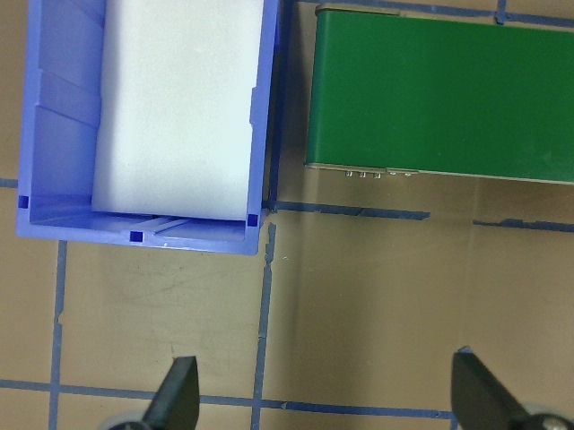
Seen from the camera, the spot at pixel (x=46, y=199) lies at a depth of 14 in.
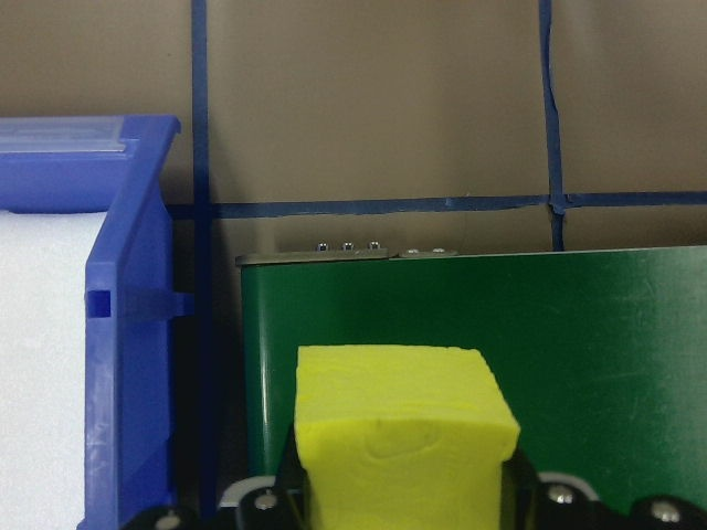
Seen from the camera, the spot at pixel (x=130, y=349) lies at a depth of 9 in.
